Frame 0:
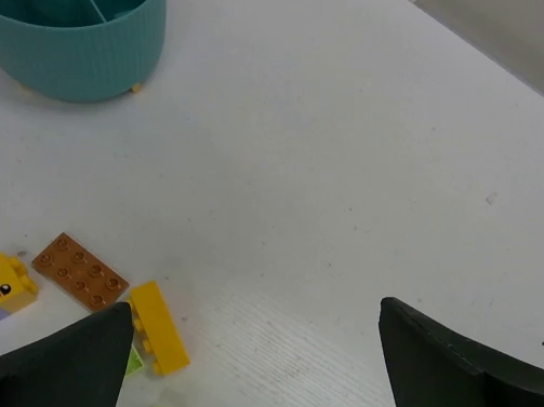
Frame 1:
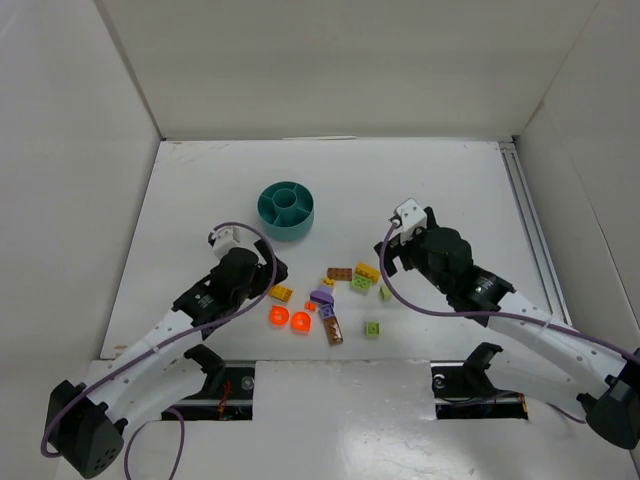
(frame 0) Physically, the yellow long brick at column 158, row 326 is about 2.5 inches in length.
